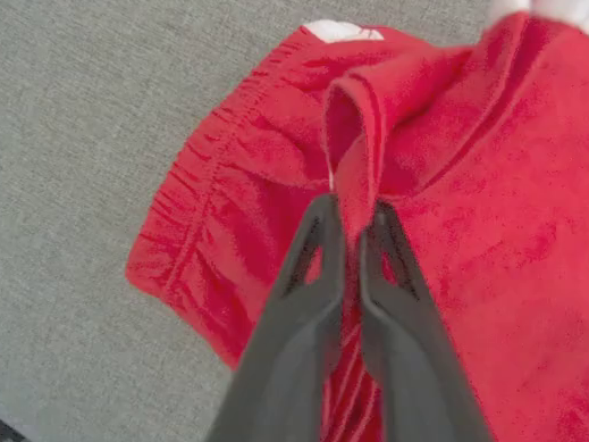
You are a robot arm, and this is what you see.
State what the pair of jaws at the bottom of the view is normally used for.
Grasping and holding objects

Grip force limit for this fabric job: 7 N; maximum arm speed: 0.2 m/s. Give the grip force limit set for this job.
7 N

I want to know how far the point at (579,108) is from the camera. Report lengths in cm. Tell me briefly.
The scene depth at the point at (579,108) is 13.5 cm.

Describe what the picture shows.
A gripper with two grey fingers is pinching a fold of a red cloth item lying on a grey surface.

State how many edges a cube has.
A cube has 12 edges.

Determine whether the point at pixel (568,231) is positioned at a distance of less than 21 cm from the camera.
yes

